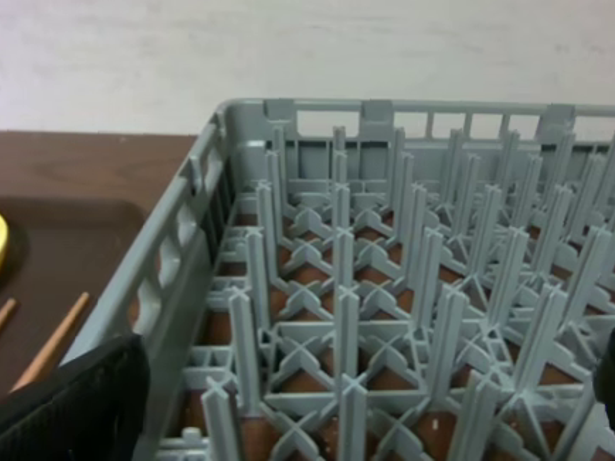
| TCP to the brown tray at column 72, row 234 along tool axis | 284 millimeters |
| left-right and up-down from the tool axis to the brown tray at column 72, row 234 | left 262 millimeters, down 123 millimeters |
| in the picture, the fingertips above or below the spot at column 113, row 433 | above |
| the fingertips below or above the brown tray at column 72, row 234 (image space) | below |
